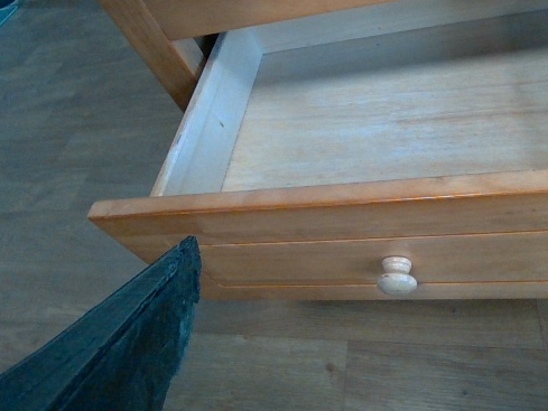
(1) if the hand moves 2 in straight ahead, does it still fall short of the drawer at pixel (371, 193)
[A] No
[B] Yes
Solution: [B]
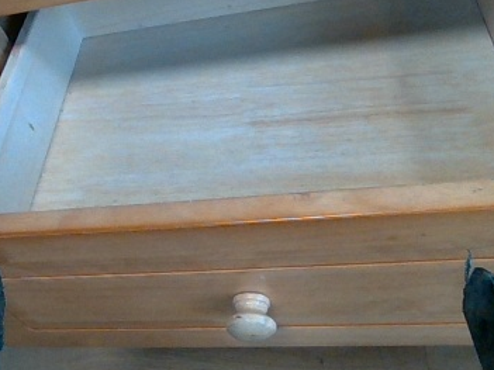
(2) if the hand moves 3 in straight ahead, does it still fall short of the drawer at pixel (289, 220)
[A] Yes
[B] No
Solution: [A]
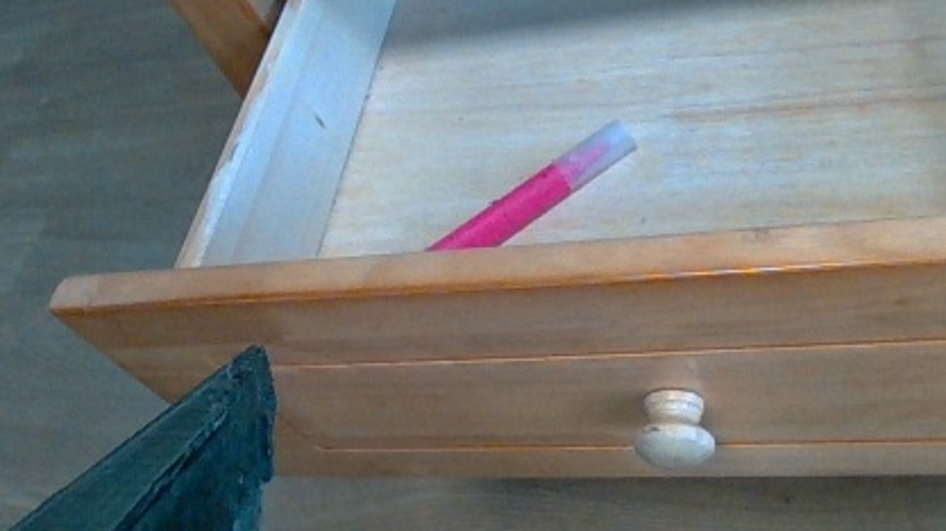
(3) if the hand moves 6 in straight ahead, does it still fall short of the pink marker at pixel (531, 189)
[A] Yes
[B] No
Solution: [A]
